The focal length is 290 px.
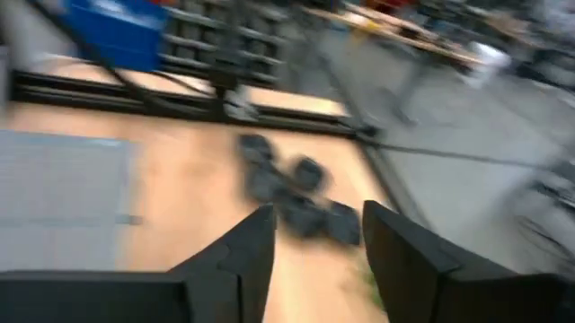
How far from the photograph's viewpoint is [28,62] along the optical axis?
0.559 meters

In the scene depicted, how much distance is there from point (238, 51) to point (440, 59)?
262.6 cm

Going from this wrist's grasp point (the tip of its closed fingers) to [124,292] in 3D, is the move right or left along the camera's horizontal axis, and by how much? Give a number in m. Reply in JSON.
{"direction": "left", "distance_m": 0.031}

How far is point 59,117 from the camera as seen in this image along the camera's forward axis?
0.528 meters

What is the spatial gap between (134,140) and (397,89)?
3.362 metres

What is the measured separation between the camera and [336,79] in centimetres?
311.3

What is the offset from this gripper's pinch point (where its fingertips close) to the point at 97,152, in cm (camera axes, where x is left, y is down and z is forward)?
(21.7, -3.1, 20.1)

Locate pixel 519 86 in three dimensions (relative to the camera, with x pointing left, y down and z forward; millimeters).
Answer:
(-3796, -1265, 4730)

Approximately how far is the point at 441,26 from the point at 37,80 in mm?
3255

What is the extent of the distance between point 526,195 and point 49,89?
137.48 inches

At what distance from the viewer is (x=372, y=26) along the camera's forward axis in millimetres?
2208

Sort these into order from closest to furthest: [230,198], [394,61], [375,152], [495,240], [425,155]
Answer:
[230,198], [375,152], [495,240], [425,155], [394,61]

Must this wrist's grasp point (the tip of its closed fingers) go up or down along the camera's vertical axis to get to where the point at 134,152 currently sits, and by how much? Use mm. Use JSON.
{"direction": "up", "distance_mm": 30}

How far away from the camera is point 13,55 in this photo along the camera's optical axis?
49.0cm

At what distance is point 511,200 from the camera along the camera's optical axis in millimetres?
2571

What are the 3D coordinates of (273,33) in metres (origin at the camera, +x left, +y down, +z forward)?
(0.114, -0.966, 2.153)

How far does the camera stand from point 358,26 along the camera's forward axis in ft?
7.102

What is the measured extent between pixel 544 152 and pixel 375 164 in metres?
4.010

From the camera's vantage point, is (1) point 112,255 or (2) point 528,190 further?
(2) point 528,190

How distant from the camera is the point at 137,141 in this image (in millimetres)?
547

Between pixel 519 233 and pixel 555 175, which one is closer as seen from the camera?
pixel 519 233

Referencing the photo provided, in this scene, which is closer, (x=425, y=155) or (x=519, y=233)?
(x=519, y=233)

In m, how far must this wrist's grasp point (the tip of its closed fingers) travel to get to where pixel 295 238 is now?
0.407

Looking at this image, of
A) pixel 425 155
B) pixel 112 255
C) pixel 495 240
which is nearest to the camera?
pixel 112 255

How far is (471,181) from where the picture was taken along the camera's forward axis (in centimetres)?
262.2

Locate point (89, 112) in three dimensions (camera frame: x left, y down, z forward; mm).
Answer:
(388, -99, 560)

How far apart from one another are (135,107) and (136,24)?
154.9 cm
